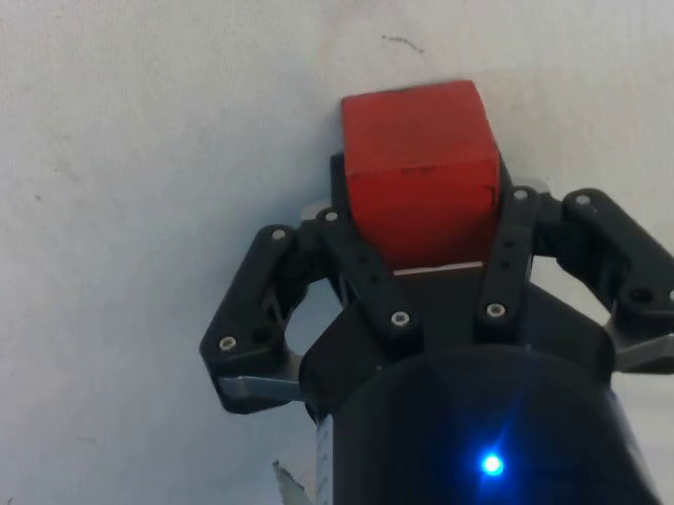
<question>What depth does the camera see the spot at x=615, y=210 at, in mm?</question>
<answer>Roughly 176 millimetres</answer>
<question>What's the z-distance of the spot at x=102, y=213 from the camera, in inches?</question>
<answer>Roughly 10.0 inches</answer>
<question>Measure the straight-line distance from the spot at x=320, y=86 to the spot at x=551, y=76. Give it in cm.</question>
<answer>Roughly 8.9 centimetres</answer>
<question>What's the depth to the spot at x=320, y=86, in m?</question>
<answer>Roughly 0.234 metres</answer>
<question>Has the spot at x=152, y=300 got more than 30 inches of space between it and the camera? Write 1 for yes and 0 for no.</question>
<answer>0</answer>
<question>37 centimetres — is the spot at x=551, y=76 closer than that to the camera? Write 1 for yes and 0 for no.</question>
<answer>1</answer>
